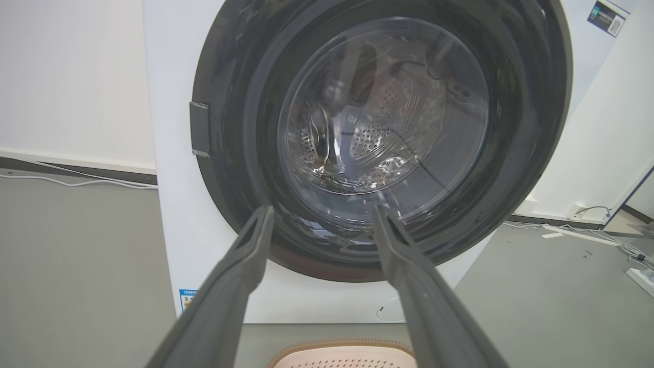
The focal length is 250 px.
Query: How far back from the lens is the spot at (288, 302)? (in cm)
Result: Looks like 50.2 cm.
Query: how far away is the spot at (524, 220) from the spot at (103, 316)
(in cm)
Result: I'd say 144.1 cm.
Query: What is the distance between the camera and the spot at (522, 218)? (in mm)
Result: The camera is 1029 mm from the spot at (522, 218).
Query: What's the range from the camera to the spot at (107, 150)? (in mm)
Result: The spot at (107, 150) sits about 945 mm away.
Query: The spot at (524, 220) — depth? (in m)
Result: It's 1.035 m away.
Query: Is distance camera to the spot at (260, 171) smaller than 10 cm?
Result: no
